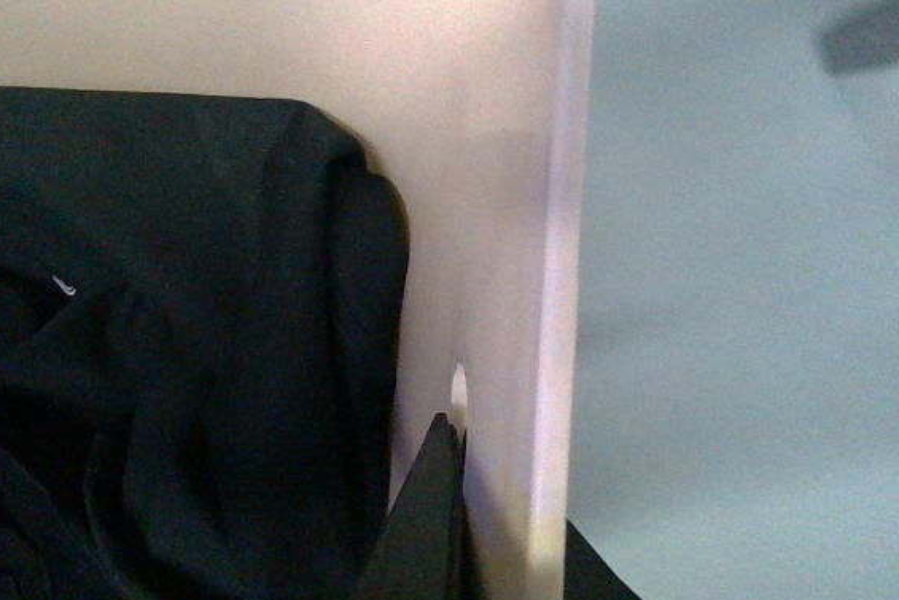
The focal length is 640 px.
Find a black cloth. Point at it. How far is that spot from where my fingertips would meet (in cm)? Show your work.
Where the fingertips would meet: pixel (440, 430), depth ≈ 10.0 cm
Black cloth: pixel (161, 315), depth ≈ 20.6 cm
Forward = object depth − fingertip depth = 20.6 − 10.0 = 10.6 cm
Right of the fingertips ≈ -8.2 cm
Down from the fingertips ≈ -1.3 cm
Straight-line distance = √(forward² + right² + down²) = √(10.6² + (-8.2)² + (-1.3)²) = 13.5 cm
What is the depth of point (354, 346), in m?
0.183
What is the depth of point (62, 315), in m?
0.206
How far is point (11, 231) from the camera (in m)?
0.216
